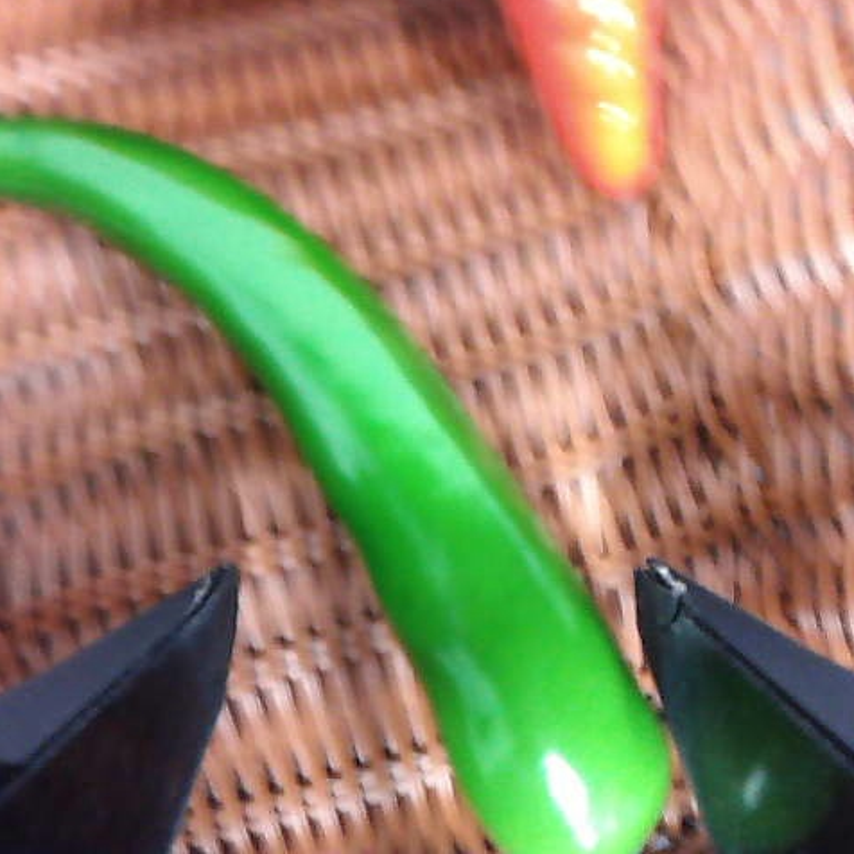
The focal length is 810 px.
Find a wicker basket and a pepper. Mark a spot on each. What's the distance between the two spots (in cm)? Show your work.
Wicker basket: pixel (786, 352), depth ≈ 13.0 cm
Pepper: pixel (393, 444), depth ≈ 11.6 cm
Offset in the image plane ≈ 6.3 cm
Depth offset = 13.0 − 11.6 = 1.4 cm
Total distance = √(offset in the image plane² + depth offset²) = √(6.3² + 1.4²) = 6.5 cm
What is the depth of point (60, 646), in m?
0.138
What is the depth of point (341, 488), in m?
0.119
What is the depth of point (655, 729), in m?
0.091
